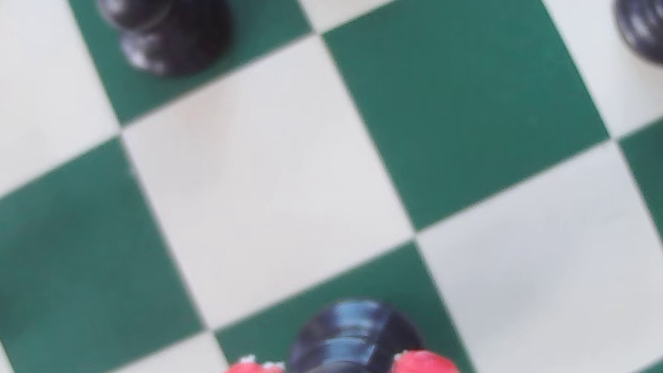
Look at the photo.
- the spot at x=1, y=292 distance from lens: 15.3cm
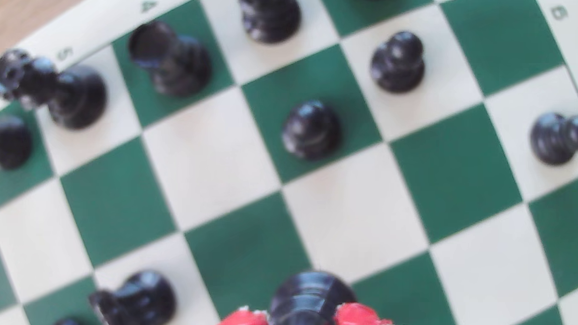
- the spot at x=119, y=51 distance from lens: 19.9cm
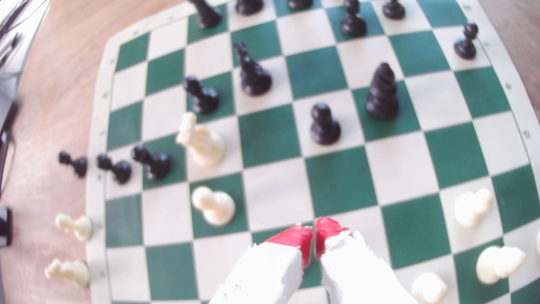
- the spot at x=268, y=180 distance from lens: 20.4cm
